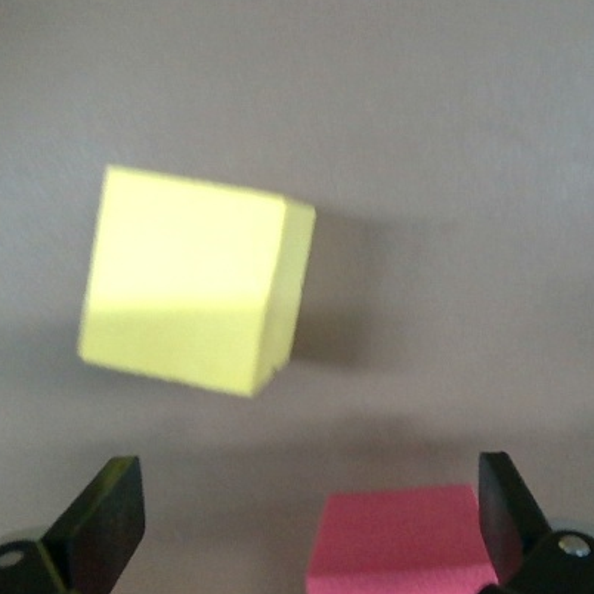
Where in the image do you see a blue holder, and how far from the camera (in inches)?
I can't see the blue holder here.
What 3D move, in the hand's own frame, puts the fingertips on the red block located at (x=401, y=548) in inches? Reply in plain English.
1.1 inches right, 1.4 inches down and 0.5 inches forward, gripper frame.
